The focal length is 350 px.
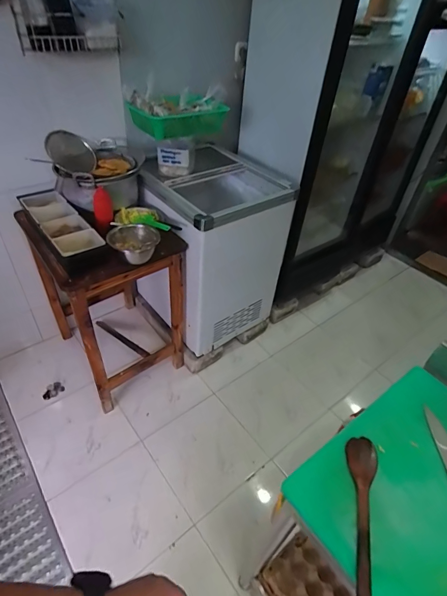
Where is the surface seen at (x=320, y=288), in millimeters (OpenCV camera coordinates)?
(573, -58, 2030)

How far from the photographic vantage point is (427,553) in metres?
0.564

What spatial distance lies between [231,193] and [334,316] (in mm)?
942

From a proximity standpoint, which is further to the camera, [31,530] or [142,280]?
[142,280]

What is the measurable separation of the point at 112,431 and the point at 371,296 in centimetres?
156.3

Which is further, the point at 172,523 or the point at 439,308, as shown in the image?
the point at 439,308

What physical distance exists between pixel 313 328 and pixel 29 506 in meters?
1.535

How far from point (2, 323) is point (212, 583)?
1.380m

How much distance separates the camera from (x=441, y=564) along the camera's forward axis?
21.80 inches

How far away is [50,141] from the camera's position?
134.1 cm

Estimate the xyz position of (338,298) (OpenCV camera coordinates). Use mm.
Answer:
(688, 5, 2063)

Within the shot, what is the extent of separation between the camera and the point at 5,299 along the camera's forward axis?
1584mm

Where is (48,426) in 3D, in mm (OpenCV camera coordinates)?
(-729, 532, 1436)

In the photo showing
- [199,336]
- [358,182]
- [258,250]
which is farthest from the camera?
[358,182]

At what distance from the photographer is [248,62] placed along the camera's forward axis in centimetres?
163.6

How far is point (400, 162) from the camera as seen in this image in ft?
6.874

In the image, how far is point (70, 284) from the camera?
3.517 ft

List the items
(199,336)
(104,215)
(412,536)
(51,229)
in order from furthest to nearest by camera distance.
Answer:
(199,336) > (104,215) > (51,229) > (412,536)

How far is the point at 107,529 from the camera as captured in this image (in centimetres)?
121.5

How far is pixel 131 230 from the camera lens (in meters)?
1.211

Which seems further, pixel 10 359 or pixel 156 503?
pixel 10 359

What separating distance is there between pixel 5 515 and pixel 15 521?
4.3 cm

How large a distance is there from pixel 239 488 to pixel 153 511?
33.2 cm
